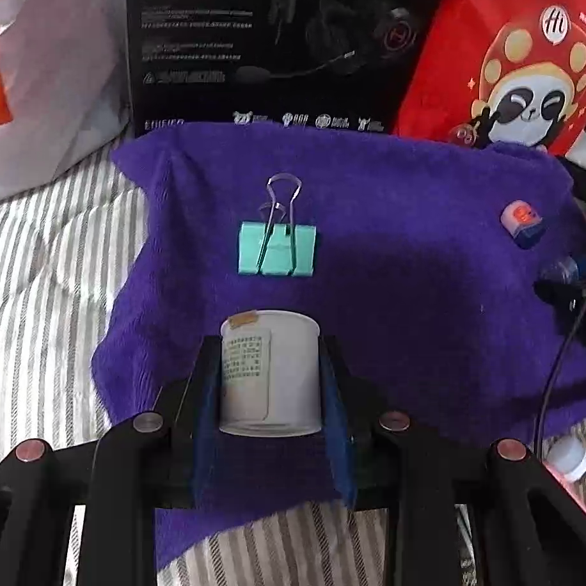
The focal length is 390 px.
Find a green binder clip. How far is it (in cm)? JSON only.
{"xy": [273, 249], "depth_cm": 21.1}
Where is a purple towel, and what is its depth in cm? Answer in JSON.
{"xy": [422, 289], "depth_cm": 22.5}
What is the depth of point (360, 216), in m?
0.253
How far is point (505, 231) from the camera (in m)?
0.267
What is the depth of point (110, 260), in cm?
21.6
